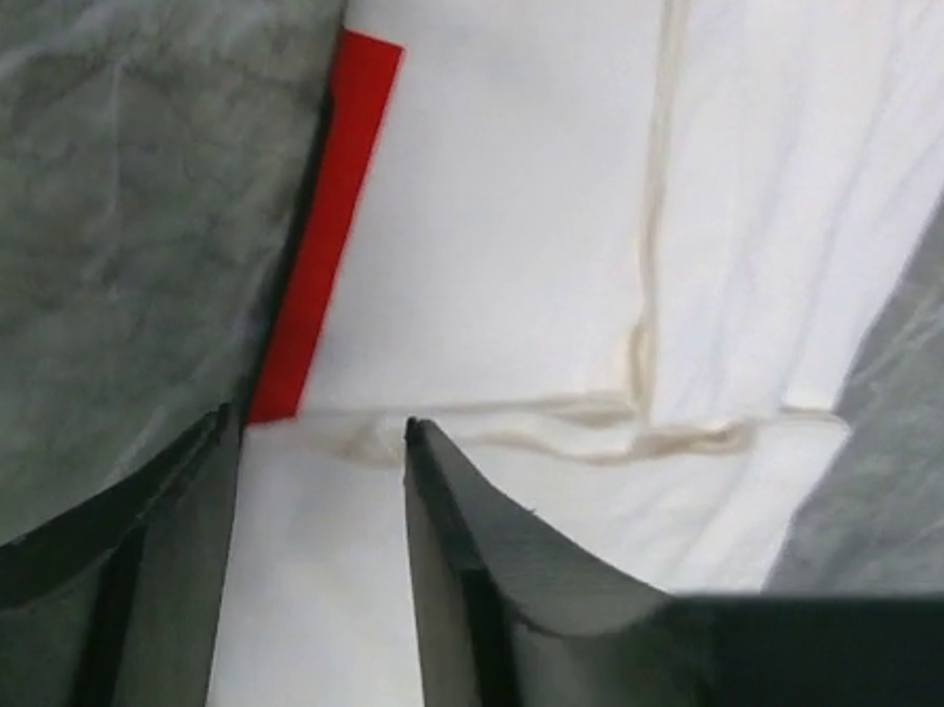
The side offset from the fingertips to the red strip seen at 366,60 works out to 0.008 m to the right.
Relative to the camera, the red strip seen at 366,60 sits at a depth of 0.168 m.
